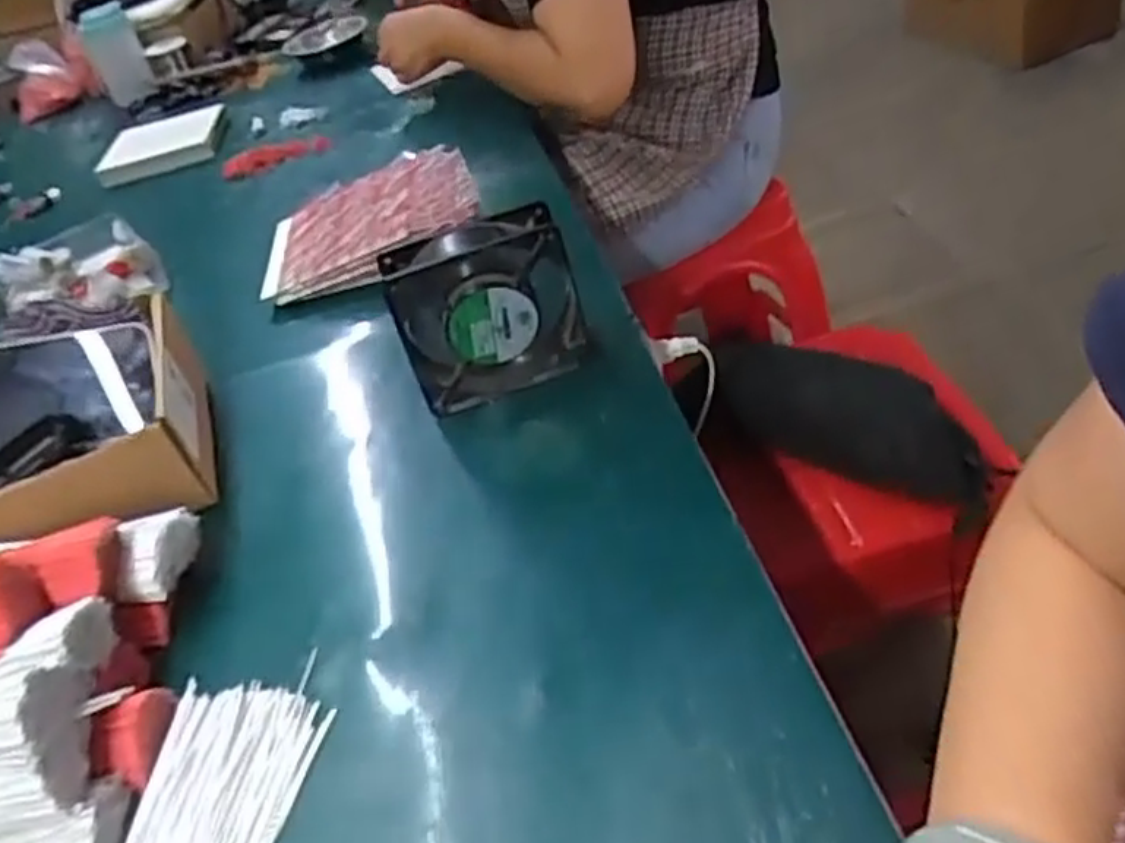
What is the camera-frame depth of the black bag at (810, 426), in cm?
82.0
